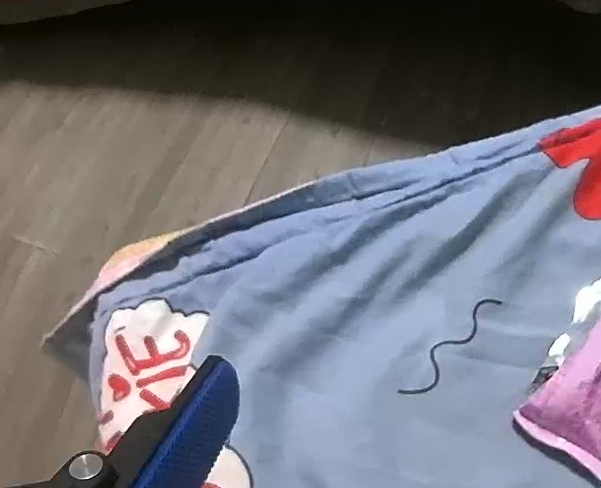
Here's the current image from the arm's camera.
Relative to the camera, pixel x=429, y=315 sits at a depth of 0.219 m.
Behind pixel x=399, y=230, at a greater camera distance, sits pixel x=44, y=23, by 0.758 m.
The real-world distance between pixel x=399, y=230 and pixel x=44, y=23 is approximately 1.123 m.
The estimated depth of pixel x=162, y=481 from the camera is 0.081 m.
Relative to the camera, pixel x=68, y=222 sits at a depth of 0.640 m.
